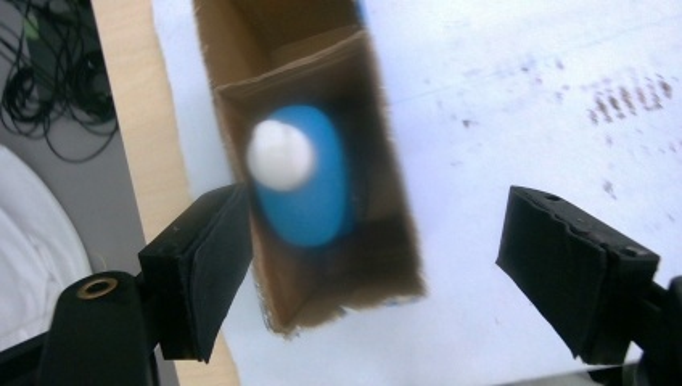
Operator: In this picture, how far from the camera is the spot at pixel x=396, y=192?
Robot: Roughly 353 millimeters from the viewpoint.
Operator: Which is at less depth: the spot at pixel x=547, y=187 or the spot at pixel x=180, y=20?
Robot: It looks like the spot at pixel x=547, y=187 is nearer.
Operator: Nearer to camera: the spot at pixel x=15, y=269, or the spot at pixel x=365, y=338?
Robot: the spot at pixel x=365, y=338
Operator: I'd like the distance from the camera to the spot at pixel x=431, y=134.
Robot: The spot at pixel x=431, y=134 sits about 350 millimeters away.
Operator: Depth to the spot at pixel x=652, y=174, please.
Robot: 321 millimeters.
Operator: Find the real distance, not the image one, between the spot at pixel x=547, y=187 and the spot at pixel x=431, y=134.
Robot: They're about 121 millimeters apart.
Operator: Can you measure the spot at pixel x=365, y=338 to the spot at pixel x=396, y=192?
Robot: Best guess: 153 millimeters.
